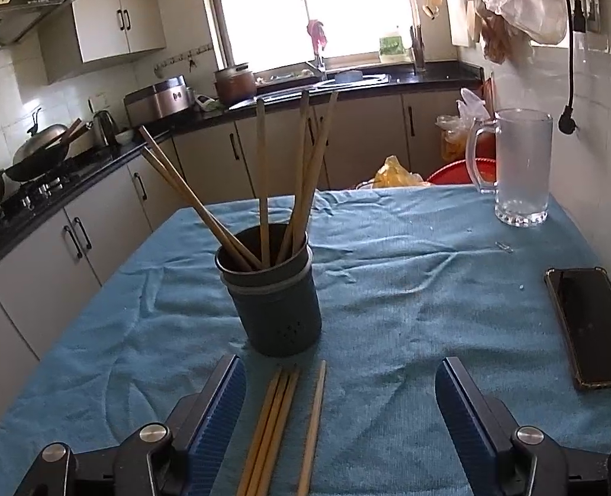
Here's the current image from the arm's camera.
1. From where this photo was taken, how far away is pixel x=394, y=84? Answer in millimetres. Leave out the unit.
1338
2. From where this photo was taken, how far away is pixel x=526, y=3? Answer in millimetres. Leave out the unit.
473
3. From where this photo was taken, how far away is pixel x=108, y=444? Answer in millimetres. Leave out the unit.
266
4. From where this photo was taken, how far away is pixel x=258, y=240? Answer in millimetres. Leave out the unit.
341
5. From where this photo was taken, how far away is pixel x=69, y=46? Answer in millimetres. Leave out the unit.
1265
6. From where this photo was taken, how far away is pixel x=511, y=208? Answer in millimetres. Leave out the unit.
443
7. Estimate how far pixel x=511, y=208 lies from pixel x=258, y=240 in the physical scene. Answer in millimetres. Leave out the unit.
346
